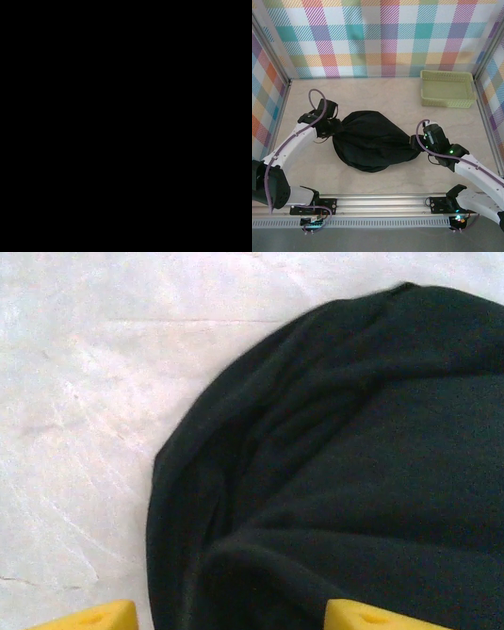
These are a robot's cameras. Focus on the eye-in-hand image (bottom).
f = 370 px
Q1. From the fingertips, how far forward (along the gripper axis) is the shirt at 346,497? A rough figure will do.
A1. Approx. 3 in.

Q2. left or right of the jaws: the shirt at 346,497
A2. Right, no doubt.

